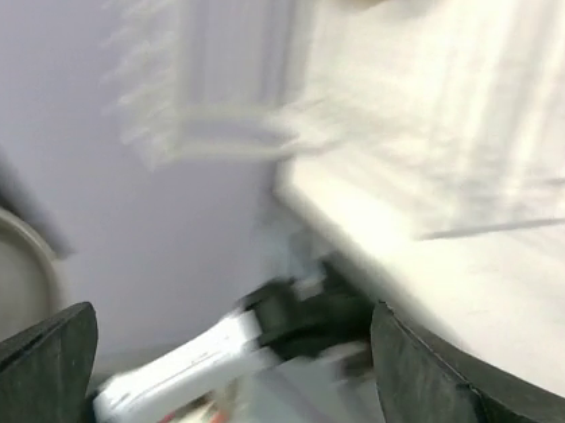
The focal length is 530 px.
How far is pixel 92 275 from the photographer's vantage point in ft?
2.57

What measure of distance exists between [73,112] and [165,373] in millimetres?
359

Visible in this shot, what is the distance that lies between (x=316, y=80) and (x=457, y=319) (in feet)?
1.23

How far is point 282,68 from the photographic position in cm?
77.0

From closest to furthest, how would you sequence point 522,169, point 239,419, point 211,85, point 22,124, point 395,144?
point 522,169
point 395,144
point 22,124
point 211,85
point 239,419

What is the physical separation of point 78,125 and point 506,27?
50.9 centimetres

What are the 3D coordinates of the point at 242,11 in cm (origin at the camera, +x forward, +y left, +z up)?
(72.2, 5.5, 26.5)

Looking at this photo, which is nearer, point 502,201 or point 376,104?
point 502,201

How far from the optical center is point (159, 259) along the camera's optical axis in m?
0.83

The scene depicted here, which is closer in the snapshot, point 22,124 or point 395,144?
point 395,144

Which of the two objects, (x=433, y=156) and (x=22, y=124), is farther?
(x=22, y=124)

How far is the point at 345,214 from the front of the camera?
0.69 m

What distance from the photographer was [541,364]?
43.8 cm

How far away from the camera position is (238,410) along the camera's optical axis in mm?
1071

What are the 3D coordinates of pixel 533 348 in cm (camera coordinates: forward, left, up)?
(44.4, -20.8, -11.4)

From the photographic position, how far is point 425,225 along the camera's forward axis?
557 mm

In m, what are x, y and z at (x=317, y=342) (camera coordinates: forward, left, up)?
(0.575, -0.038, -0.144)

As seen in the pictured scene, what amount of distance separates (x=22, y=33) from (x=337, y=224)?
0.45m

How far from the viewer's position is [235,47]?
73.8 centimetres

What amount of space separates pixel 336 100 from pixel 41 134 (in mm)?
382

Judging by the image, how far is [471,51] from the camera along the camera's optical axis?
491 millimetres

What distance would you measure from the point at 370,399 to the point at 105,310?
43.2cm

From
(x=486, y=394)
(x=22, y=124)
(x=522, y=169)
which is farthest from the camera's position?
(x=22, y=124)
